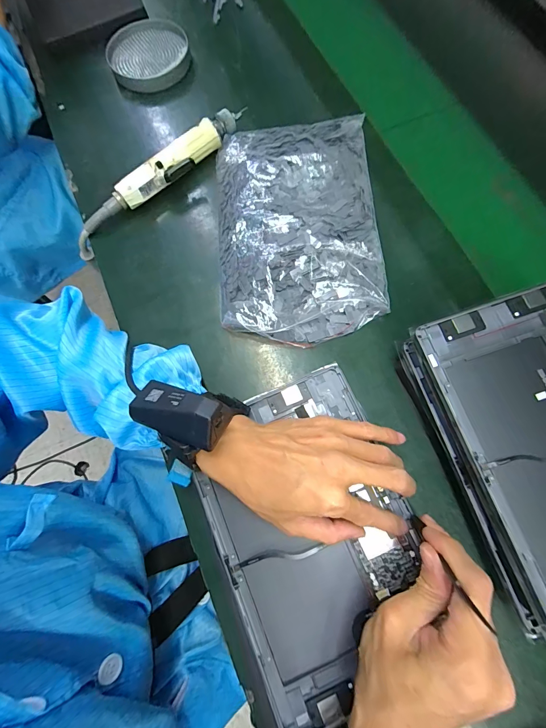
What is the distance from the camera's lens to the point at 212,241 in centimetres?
39.2

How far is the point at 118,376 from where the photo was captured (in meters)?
0.271

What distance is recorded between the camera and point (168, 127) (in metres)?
0.455

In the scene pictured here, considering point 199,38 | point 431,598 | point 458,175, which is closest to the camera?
point 431,598

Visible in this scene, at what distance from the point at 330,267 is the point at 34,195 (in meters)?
0.537

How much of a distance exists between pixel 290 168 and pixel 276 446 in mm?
324

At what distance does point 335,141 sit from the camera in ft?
1.296

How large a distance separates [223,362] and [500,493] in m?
0.273

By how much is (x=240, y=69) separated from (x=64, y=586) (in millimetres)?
647

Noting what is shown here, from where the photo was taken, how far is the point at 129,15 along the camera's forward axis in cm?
47.7

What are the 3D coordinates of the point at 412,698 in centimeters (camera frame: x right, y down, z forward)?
(8.3, 19.8, 19.4)

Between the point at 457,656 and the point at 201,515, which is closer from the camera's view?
the point at 457,656

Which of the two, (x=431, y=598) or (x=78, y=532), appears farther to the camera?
(x=78, y=532)

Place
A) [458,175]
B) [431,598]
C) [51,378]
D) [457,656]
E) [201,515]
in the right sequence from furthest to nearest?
[458,175] → [201,515] → [51,378] → [431,598] → [457,656]

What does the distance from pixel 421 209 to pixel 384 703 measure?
1.500ft

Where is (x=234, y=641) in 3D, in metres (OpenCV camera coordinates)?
(-0.034, 0.250, 0.294)

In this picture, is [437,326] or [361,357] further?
[361,357]

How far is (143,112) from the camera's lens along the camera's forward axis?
46.3cm

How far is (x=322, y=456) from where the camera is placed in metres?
0.244

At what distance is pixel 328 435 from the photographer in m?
0.257

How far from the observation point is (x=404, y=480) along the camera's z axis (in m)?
0.246

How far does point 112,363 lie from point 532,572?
0.369 m

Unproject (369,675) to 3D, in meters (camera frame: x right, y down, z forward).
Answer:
(0.064, 0.208, 0.218)
